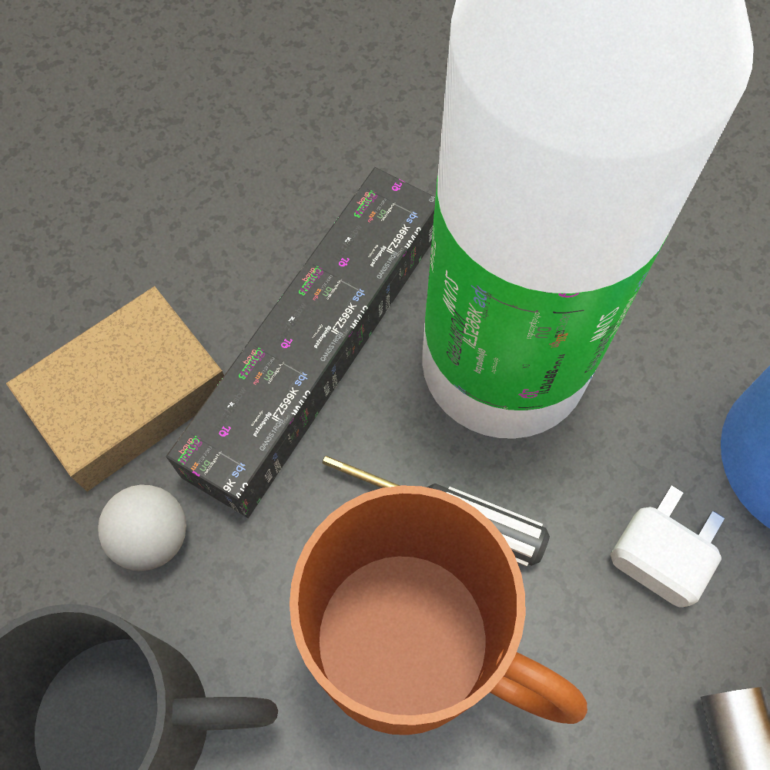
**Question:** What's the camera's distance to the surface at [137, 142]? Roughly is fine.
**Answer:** 21 inches

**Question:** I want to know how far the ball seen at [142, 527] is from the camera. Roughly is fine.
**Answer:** 16 inches

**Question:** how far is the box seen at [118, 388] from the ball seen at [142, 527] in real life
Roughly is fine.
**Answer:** 3 inches

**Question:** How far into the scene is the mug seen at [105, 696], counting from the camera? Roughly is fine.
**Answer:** 16 inches

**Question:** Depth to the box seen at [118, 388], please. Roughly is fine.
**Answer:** 18 inches

